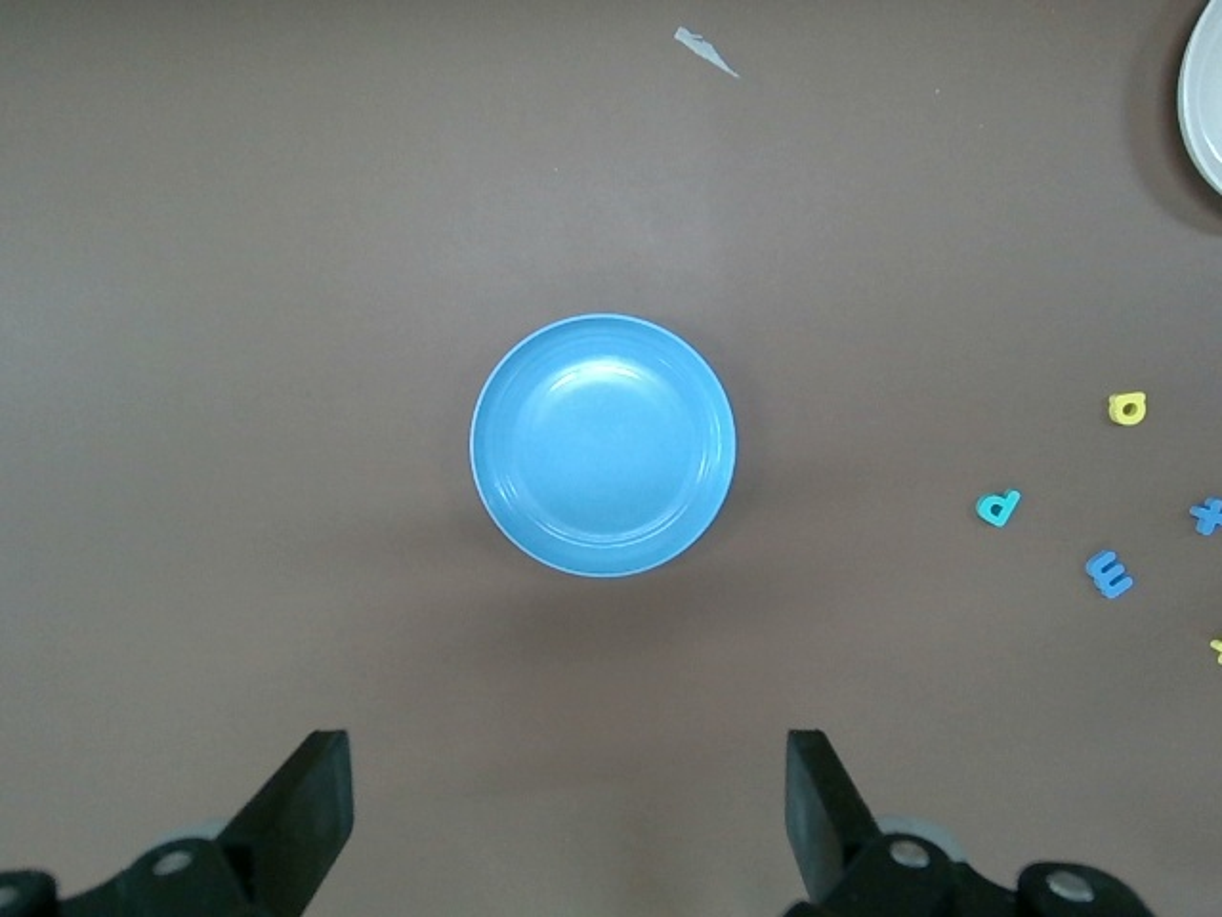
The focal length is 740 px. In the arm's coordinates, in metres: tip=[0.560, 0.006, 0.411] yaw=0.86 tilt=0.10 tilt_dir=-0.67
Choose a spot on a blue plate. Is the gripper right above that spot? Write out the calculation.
Blue plate: pixel (604, 421)
Spot straight below the gripper: (601, 449)
Error right in the image ≈ 0.003 m
Error up in the image ≈ 0.021 m
Image right, in the arm's axes = (cos(yaw), sin(yaw)) = (cos(0.86), sin(0.86)) = (0.652, 0.758)
Image up, in the arm's axes = (-sin(yaw), cos(yaw)) = (-0.758, 0.652)
Move = error right * image right + error up * image up = 0.003 * (0.652, 0.758) + 0.021 * (-0.758, 0.652) = (-0.014, 0.016) m
Target = tip + move = (0.560, 0.006) + (-0.014, 0.016) = (0.546, 0.022) m
Distance to move = sqrt((-0.014)^2 + 0.016^2) = 0.021 m
Lined up (within 0.02 m)? 0.021 >= 0.02, so no
